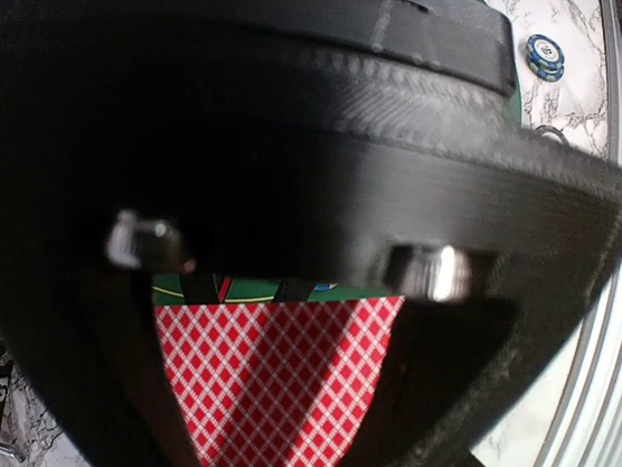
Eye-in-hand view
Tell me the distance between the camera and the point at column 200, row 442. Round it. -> About 6cm
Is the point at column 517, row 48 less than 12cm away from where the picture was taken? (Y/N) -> N
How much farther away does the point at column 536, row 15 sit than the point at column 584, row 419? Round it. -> About 8cm
